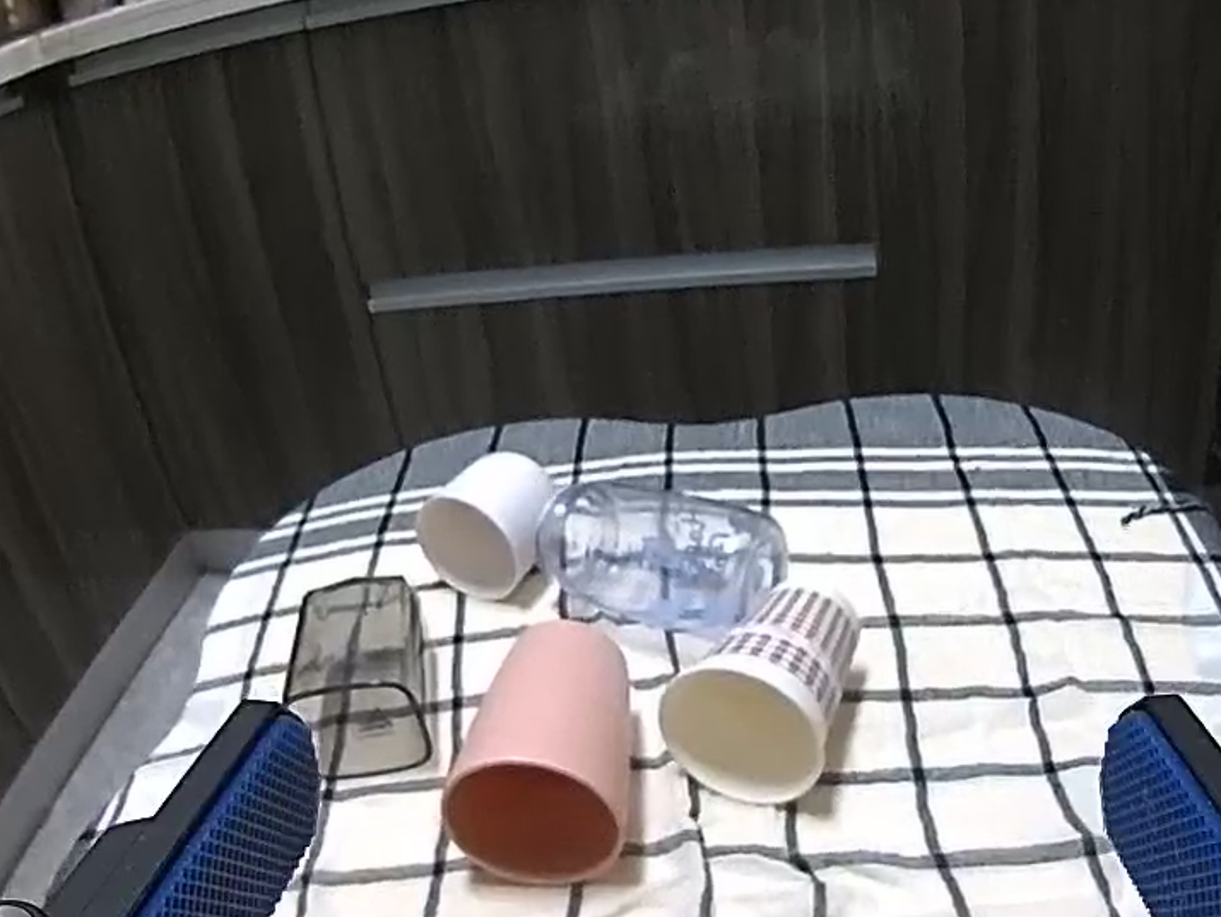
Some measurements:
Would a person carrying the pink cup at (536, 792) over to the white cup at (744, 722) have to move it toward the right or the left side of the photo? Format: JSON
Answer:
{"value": "right"}
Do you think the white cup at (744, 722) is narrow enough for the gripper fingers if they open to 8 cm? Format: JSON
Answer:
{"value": true}
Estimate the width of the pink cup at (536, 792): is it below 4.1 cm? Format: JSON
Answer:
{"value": false}
